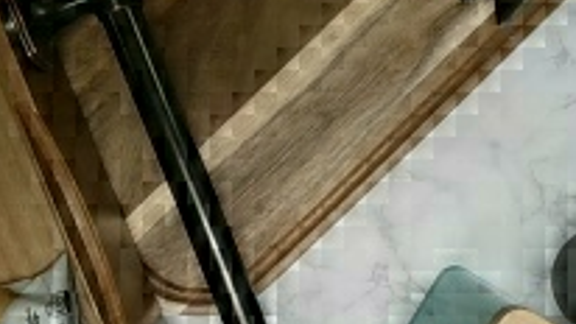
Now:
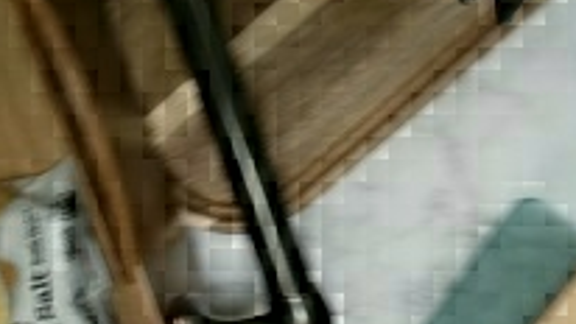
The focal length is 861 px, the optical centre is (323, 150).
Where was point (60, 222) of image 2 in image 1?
[57, 317]
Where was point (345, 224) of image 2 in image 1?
[300, 300]
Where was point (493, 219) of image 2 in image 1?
[422, 287]
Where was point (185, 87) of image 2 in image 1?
[159, 193]
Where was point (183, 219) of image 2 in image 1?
[160, 306]
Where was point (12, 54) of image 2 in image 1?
[6, 173]
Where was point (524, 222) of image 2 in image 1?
[447, 288]
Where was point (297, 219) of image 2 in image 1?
[260, 298]
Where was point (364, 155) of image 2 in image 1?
[314, 240]
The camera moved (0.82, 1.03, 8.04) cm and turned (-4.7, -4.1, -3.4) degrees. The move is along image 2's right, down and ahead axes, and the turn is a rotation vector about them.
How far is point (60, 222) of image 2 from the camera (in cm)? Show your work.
In image 1: (57, 317)
Lens distortion: small
With the camera's turn undone = (57, 317) rotated by (4.7, 4.1, 3.4) degrees = (119, 229)
Disparity in x = 119 − 60 = 59 px
Pixels from centre = 119 − 323 = -204 px
Depth = (focal length × move right − pixels from centre × move ahead) / disparity = (861 × 0.82 − (-204) × 8.04) / 59 = (706.02 − (-1640.16)) / 59 = 2346.18 / 59 = 39.8 cm
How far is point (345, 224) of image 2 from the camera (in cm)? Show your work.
In image 1: (300, 300)
Lens distortion: small
With the camera's turn undone = (300, 300) rotated by (4.7, 4.1, 3.4) degrees = (355, 228)
Disparity in x = 355 − 345 = 10 px
Pixels from centre = 355 − 323 = 32 px
Depth = (focal length × move right − pixels from centre × move ahead) / disparity = (861 × 0.82 − 32 × 8.04) / 10 = (706.02 − 257.28) / 10 = 448.74 / 10 = 44.9 cm
